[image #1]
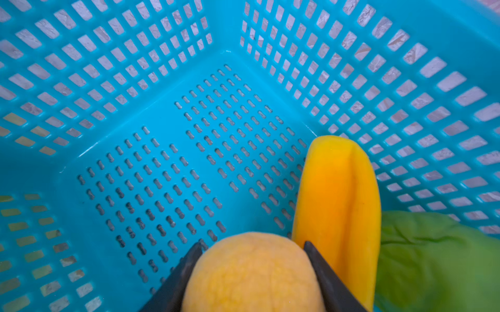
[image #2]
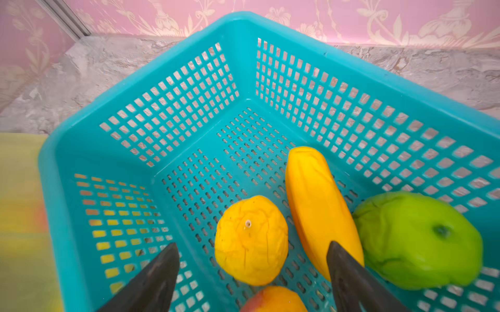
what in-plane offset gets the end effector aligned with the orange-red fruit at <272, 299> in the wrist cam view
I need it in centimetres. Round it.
right 2, then down 7
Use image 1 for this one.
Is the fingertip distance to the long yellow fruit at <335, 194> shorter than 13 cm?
Yes
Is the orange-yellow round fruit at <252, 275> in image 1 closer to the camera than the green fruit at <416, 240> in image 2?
Yes
